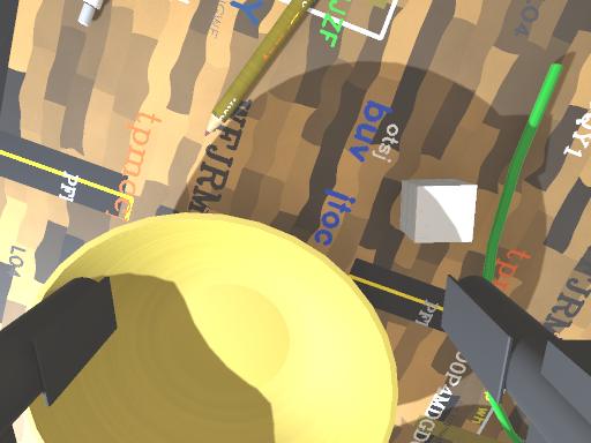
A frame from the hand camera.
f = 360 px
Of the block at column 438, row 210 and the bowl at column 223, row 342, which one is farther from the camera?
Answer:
the bowl
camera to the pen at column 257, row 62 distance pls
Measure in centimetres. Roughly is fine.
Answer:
19 cm
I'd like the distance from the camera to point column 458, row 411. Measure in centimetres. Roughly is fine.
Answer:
25 cm
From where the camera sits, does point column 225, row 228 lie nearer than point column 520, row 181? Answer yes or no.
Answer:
yes
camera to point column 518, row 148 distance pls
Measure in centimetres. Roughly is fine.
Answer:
20 cm
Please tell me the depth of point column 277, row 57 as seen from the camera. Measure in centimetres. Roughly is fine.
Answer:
20 cm
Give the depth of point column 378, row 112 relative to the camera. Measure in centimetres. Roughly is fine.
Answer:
20 cm
